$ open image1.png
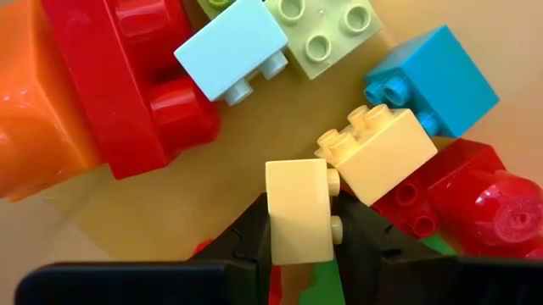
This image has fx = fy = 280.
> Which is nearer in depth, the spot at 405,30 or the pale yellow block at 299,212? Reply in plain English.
The pale yellow block at 299,212, by the look of it.
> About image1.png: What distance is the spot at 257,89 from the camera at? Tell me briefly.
About 12.2 cm.
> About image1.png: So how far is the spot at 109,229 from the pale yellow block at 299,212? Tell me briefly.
~10.8 cm
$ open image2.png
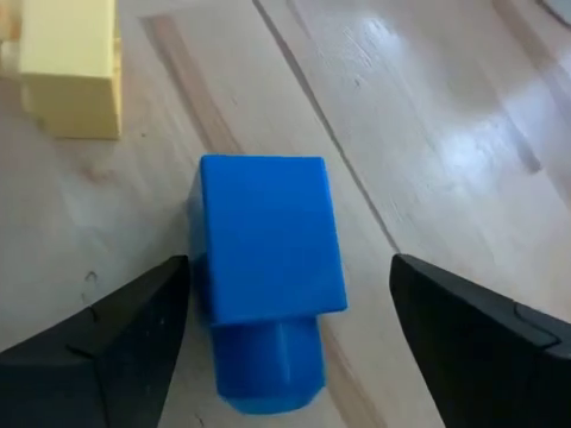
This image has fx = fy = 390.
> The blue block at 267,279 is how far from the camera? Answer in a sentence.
It's 7.9 cm away.
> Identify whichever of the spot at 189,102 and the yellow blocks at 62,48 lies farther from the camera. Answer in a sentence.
I'd go with the spot at 189,102.
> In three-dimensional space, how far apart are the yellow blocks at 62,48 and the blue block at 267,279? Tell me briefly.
Roughly 6.5 cm.
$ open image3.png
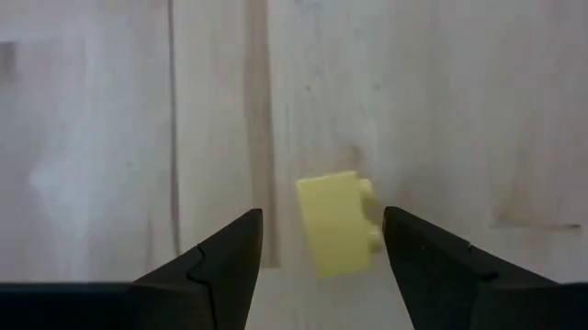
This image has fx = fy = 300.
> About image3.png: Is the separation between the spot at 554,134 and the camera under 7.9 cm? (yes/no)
no
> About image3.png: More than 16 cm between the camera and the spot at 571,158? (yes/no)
no
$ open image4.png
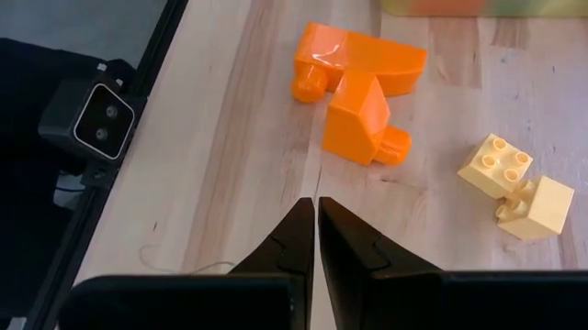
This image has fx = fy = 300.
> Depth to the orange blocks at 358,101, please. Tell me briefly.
Estimated at 17.3 cm.
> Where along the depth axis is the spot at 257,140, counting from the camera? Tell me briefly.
Maybe 23.4 cm.
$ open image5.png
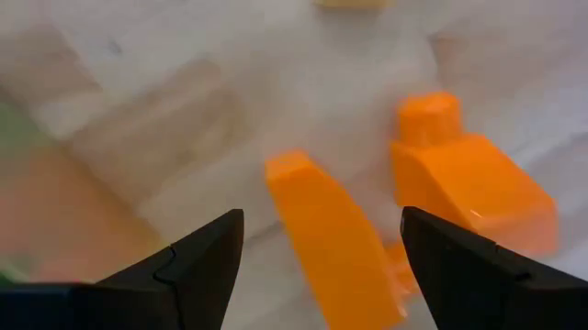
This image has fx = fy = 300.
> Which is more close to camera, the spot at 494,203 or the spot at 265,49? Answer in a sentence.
Pretty sure it's the spot at 494,203.
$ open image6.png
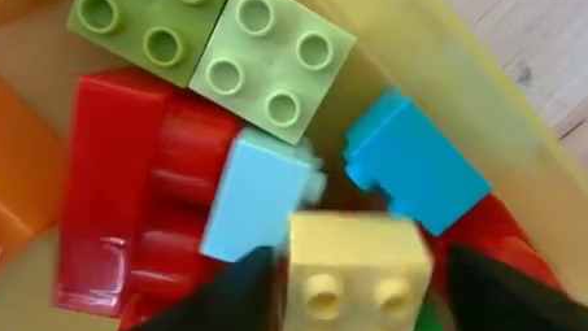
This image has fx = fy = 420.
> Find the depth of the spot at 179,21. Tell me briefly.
Depth: 10.4 cm.
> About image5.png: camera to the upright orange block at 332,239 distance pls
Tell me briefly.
Estimated at 12.5 cm.
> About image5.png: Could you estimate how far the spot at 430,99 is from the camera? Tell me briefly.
12.8 cm, roughly.
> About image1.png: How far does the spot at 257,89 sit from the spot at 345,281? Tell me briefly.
Close to 8.3 cm.
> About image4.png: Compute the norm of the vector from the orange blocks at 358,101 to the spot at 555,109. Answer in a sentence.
It's about 18.3 cm.
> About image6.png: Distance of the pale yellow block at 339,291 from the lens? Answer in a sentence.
The camera is 8.8 cm from the pale yellow block at 339,291.
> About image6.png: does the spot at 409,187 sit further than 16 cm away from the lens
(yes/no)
no
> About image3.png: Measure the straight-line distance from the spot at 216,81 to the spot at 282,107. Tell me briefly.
Straight line: 3.2 cm.
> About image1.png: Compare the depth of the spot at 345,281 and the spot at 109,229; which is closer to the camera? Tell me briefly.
The spot at 345,281, it seems.
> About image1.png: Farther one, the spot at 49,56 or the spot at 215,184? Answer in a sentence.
The more distant is the spot at 215,184.
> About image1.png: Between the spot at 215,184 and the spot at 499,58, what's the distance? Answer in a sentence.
My estimate is 13.9 cm.
